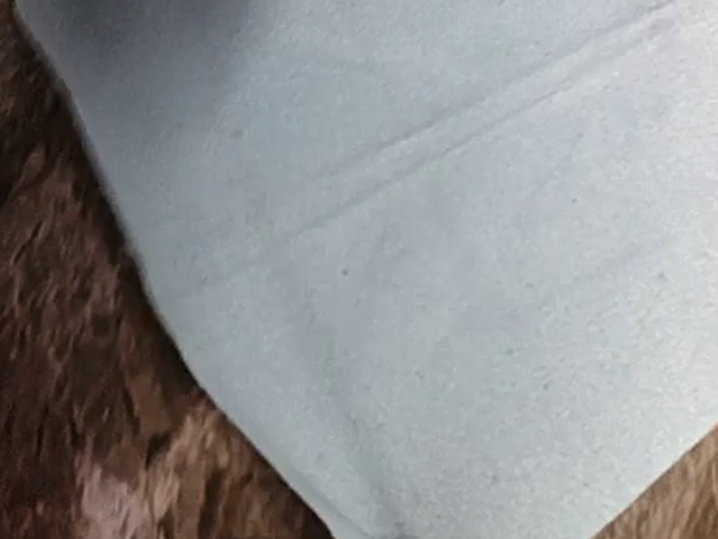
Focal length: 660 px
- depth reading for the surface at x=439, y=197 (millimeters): 108
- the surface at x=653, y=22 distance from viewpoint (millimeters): 112
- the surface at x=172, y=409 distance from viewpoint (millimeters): 104
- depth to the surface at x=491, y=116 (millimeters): 109
